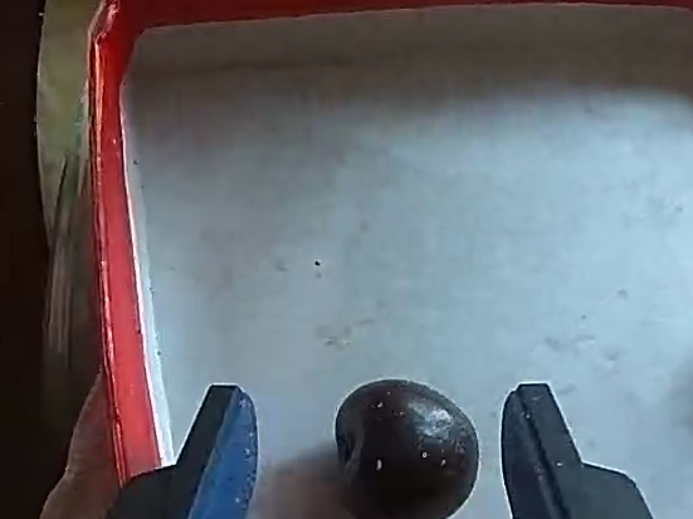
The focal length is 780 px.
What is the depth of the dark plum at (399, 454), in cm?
13.6
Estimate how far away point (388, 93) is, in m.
0.196
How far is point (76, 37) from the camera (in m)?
0.237
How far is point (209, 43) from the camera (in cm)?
18.4
